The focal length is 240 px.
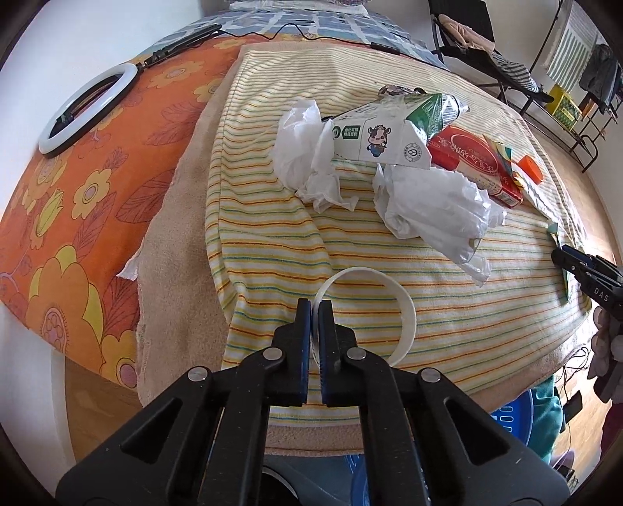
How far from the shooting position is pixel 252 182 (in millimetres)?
165

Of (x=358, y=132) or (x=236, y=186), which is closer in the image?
(x=358, y=132)

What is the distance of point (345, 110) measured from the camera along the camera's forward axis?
0.214 m

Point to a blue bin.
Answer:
[510, 424]

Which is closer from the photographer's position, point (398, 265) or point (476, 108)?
point (398, 265)

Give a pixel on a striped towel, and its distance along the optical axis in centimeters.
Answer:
(272, 241), 14.4 centimeters

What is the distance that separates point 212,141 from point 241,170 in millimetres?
52

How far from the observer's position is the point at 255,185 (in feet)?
0.537

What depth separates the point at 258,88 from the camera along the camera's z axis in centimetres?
23.1

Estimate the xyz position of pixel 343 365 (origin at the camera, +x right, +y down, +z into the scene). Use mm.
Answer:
(10, 40, 73)

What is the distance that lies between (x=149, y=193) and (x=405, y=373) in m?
0.222

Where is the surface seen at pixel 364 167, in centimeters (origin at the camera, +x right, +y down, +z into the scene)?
(4.2, -6.3, 18.4)

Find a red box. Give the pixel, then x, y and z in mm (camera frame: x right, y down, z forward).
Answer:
[479,164], at (164, -80, 184)

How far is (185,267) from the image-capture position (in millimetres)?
135

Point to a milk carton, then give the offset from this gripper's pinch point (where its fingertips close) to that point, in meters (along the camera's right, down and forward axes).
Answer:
(385,136), offset (0.043, -0.098, -0.005)

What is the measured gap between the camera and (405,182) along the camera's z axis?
0.123 meters

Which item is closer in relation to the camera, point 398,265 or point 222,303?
point 222,303

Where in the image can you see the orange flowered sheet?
(65, 217)

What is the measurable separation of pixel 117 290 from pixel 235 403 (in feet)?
0.493

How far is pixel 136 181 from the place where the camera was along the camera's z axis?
0.178 meters

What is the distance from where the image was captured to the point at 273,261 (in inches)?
5.49

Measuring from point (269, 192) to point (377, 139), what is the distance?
7.9 centimetres

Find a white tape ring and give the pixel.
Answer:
(405,307)
